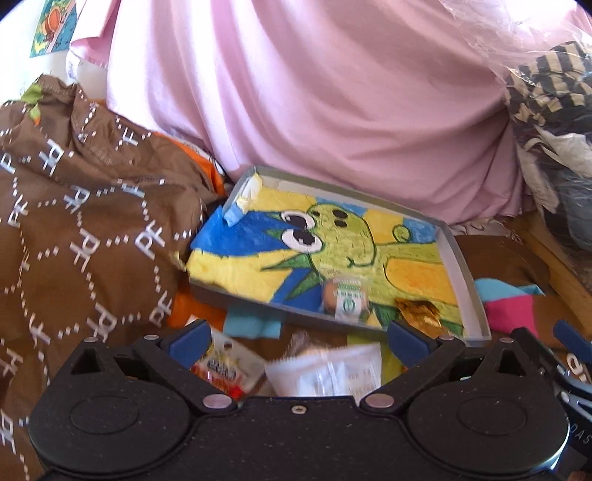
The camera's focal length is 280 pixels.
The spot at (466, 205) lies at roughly 47.1 cm from the camera.
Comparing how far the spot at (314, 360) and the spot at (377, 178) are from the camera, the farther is the spot at (377, 178).
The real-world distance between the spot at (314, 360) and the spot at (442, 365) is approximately 15.2 cm.
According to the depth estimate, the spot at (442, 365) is 7.4 cm from the camera.
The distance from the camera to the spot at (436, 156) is 44.2 cm.
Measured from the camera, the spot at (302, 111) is 39.5 cm away.
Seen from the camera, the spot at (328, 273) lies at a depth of 33.7 cm.
